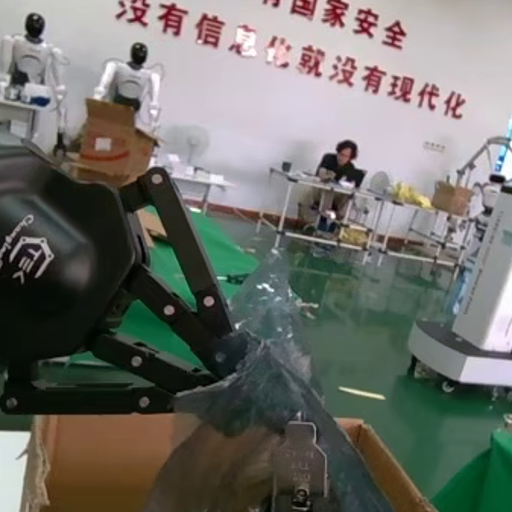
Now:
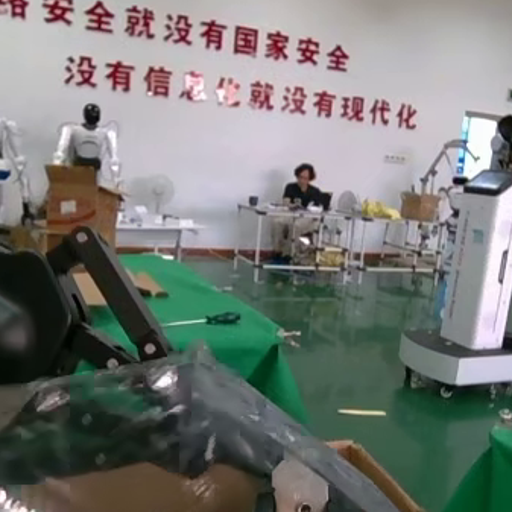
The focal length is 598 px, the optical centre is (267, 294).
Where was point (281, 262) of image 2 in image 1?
[304, 232]
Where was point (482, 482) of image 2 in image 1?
[475, 481]
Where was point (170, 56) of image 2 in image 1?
[226, 7]
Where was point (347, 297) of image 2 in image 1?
[364, 277]
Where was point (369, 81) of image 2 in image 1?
[423, 62]
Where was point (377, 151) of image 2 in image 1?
[418, 135]
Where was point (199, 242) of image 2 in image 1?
[226, 199]
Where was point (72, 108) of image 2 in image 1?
[119, 45]
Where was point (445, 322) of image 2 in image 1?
[459, 318]
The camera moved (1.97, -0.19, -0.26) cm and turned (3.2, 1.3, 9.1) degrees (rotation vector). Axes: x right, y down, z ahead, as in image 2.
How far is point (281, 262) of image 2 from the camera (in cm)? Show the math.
Match in image 1: (304, 232)
Lens distortion: small
Without the rotation = (304, 232) rotated by (-3.2, -1.3, -9.1) degrees = (283, 262)
Shift in x = 283 - 281 = 2 px, too small to triangulate
Depth by eye: about 594.9 cm
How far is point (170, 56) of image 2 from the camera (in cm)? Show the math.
Match in image 1: (226, 7)
Lens distortion: small
Without the rotation = (226, 7) rotated by (-3.2, -1.3, -9.1) degrees = (172, 57)
Shift in x = 172 - 170 = 2 px, too small to triangulate
Depth by eye: about 568.3 cm
